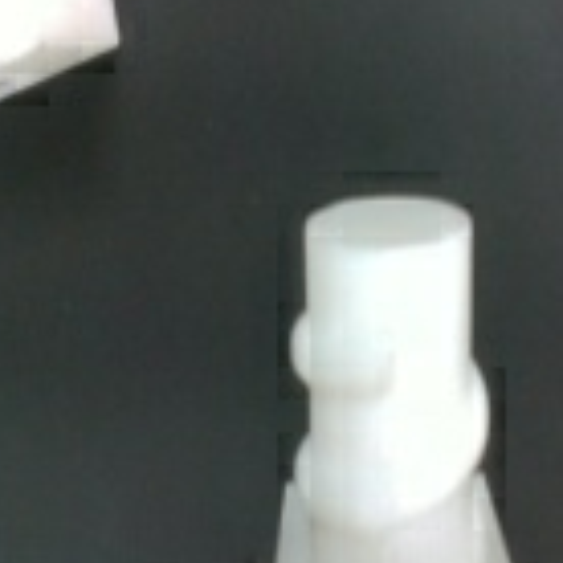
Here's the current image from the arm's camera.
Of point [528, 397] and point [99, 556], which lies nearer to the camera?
point [528, 397]
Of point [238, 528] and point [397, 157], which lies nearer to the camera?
point [397, 157]
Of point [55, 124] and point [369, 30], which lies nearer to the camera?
point [369, 30]
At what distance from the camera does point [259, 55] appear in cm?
approx. 14.5cm
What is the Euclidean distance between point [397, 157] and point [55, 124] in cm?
approx. 8.2cm
